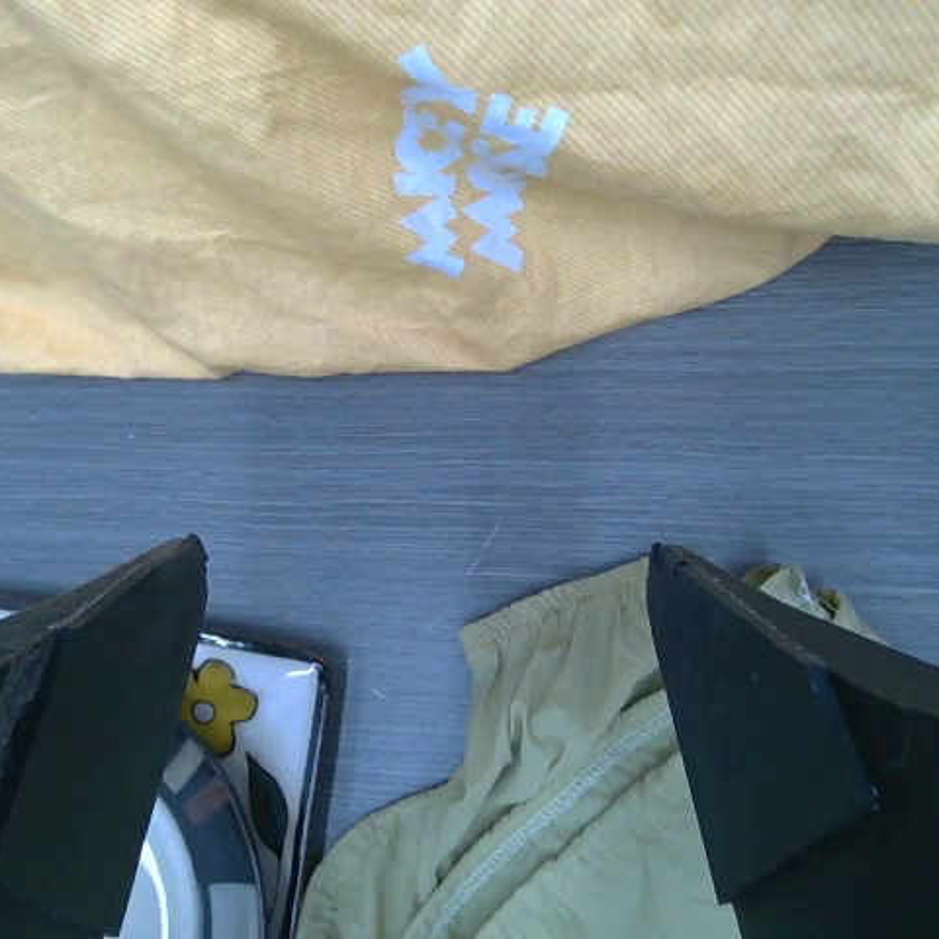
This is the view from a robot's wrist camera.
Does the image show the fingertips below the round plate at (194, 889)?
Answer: No.
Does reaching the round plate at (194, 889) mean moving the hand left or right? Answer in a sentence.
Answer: The side of the gripper that the round plate at (194, 889) is on is the left.
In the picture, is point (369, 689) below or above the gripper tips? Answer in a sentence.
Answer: In the picture, point (369, 689) is below the gripper tips.
